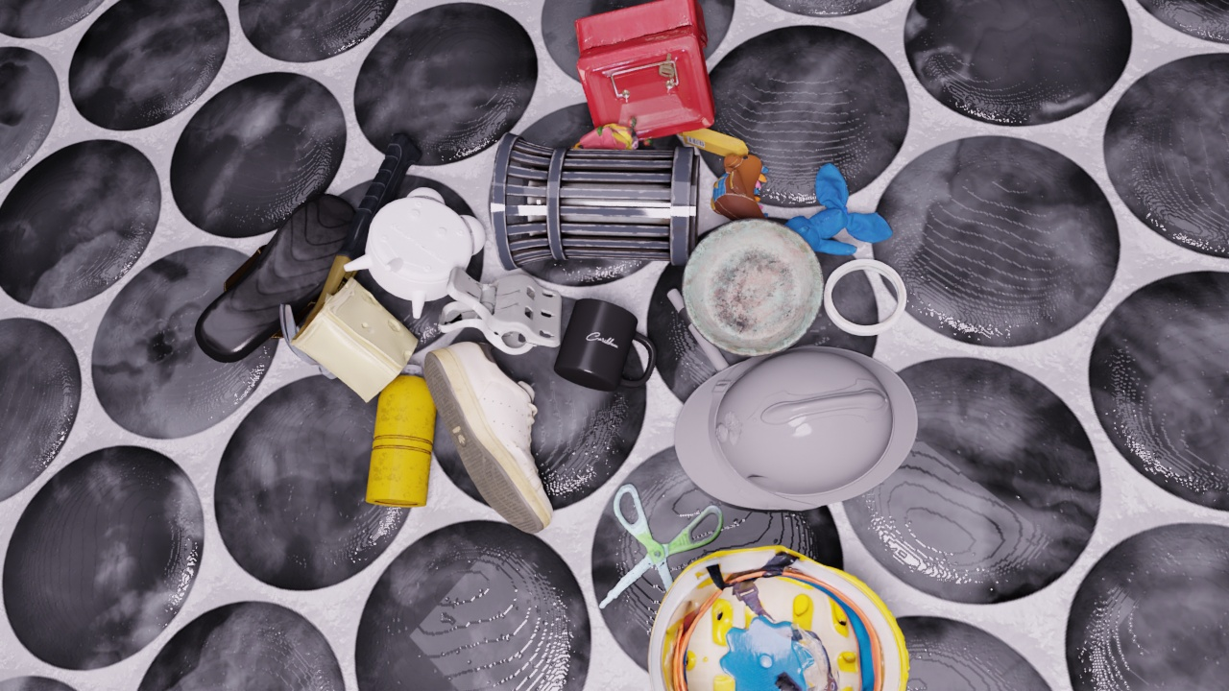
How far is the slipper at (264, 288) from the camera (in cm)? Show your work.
Opposite edges: (351, 205), (208, 357)
True span across the view ≈ 27.0 cm
Apparent span = sqrt((351 - 208)^2 + (357 - 205)^2) = 209 px
Focal length ≈ 880 px
Depth = focal length * true span / apparent span = 880 * 27.0 / 209 = 113.7 cm
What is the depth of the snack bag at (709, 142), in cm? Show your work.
Opposite edges: (679, 133), (748, 154)
True span across the view ≈ 9.2 cm
Apparent span = sqrt((748 - 679)^2 + (154 - 133)^2) = 72 px
Depth = focal length * true span / apparent span = 880 * 9.2 / 72 = 112.4 cm
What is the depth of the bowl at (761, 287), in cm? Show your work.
Opposite edges: (681, 286), (824, 286)
True span across the view ≈ 16.3 cm
Apparent span = 824 - 681 = 143 px
Depth = focal length * true span / apparent span = 880 * 16.3 / 143 = 100.3 cm
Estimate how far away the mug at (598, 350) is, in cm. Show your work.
Opposite edges: (554, 361), (655, 361)
True span across the view ≈ 11.9 cm
Apparent span = 655 - 554 = 101 px
Depth = focal length * true span / apparent span = 880 * 11.9 / 101 = 103.7 cm
